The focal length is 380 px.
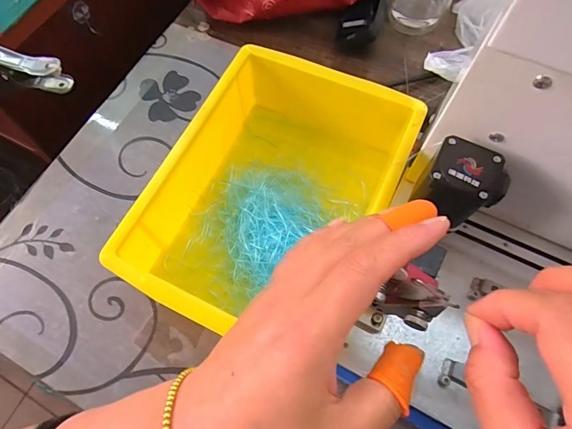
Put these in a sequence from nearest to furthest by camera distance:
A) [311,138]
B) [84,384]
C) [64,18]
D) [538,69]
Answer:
[538,69], [84,384], [311,138], [64,18]

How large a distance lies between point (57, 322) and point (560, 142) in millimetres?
416

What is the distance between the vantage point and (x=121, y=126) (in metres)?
0.408

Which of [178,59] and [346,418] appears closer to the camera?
[346,418]

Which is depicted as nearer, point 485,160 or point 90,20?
point 485,160

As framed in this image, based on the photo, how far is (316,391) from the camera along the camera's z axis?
162mm

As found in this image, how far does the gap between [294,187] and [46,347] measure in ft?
0.857

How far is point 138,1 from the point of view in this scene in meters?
0.536

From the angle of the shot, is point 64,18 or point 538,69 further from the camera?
point 64,18

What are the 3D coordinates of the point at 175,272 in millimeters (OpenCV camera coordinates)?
(-101, 52, 336)

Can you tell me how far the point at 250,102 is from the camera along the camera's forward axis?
0.405 meters

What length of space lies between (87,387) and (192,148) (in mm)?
217

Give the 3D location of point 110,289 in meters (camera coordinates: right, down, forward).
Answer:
(-0.160, 0.068, 0.336)

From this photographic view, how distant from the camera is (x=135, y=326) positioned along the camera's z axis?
321 mm

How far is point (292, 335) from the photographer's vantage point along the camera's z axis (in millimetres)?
165

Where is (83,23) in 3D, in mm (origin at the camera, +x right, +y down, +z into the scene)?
(-259, -244, 466)

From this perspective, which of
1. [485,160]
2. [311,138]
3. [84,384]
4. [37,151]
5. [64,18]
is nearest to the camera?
[485,160]

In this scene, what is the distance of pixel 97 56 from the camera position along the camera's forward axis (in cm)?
50.9

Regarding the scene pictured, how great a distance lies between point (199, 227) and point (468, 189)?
0.226 m

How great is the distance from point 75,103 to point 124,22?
0.138 metres

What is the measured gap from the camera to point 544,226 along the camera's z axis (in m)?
0.323

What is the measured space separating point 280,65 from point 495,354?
30.3 centimetres

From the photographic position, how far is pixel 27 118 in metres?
0.449
